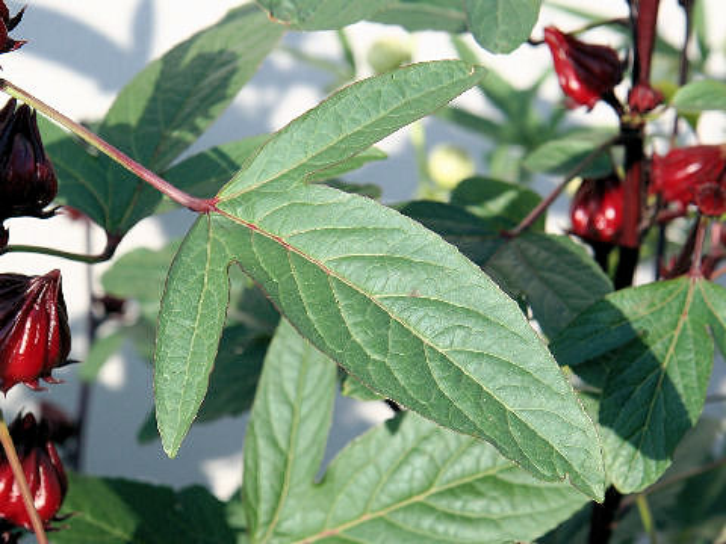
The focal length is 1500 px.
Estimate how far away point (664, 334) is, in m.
0.49
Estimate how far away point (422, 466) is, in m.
0.51
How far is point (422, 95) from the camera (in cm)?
41.9
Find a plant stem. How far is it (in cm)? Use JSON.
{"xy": [560, 188], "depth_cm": 52.0}
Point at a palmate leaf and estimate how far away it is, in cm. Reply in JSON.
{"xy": [371, 290], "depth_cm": 40.5}
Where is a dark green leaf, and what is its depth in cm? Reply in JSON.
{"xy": [174, 109], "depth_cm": 52.5}
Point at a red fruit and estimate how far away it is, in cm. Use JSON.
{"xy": [583, 67], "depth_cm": 49.4}
